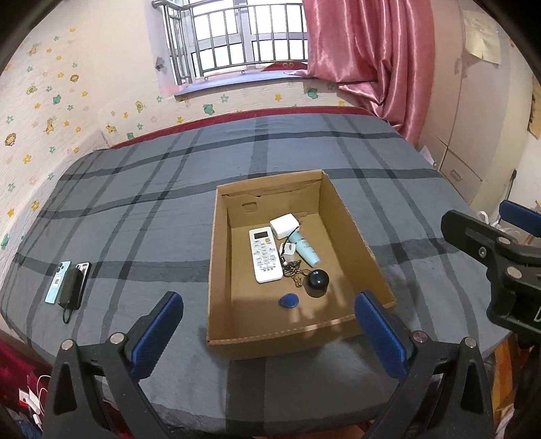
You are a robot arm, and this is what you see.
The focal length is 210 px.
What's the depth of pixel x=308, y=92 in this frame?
~110.3 centimeters
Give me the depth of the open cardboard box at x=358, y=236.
~27.8 centimeters
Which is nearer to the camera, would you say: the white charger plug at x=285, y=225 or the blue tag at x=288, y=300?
The blue tag
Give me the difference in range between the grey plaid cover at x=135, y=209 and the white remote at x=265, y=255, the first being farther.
~18.8 centimeters
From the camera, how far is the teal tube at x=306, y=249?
~37.3 centimeters
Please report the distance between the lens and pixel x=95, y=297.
~35.1 centimeters
